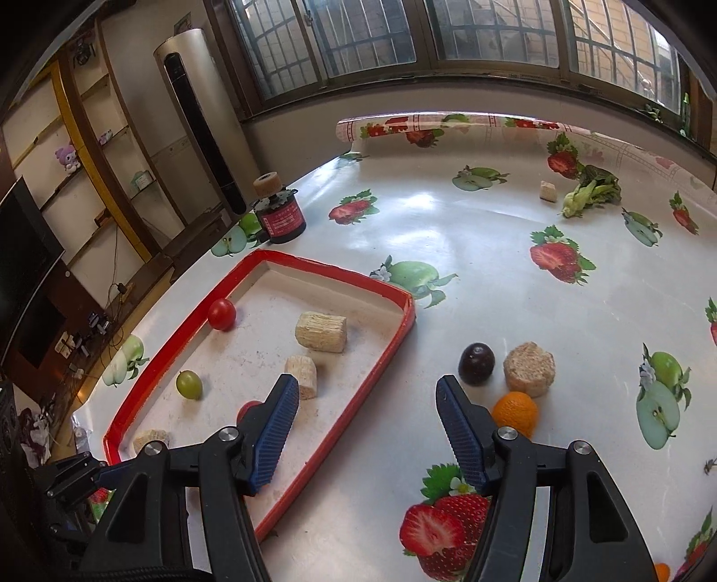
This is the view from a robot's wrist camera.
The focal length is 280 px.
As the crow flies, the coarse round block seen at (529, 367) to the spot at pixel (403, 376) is 3 inches.
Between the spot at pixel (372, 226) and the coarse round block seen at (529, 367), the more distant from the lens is the spot at pixel (372, 226).
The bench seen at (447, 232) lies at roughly 11 inches from the camera.
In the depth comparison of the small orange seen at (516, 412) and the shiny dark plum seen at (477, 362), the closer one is the small orange.
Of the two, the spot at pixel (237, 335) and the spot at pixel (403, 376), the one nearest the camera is the spot at pixel (403, 376).
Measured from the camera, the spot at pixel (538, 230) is 10 inches away.
